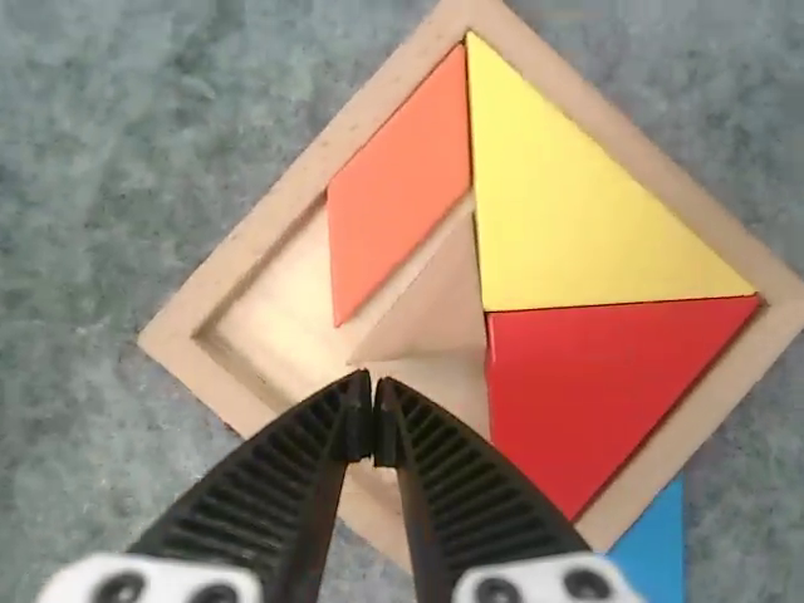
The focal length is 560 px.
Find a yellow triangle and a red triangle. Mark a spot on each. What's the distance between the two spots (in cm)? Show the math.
Yellow triangle: at (573, 233), depth ~ 14.3 cm
Red triangle: at (584, 380), depth ~ 14.3 cm
Difference across the image ~ 3.7 cm
Depth difference = 14.3 - 14.3 = 0.0 cm
Straight-line distance = sqrt(difference across the image**2 + depth difference**2) = sqrt(3.7**2 + 0.0**2) = 3.7 cm
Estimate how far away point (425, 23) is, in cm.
14.4
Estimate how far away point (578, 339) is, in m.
0.143
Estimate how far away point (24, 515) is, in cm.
14.8
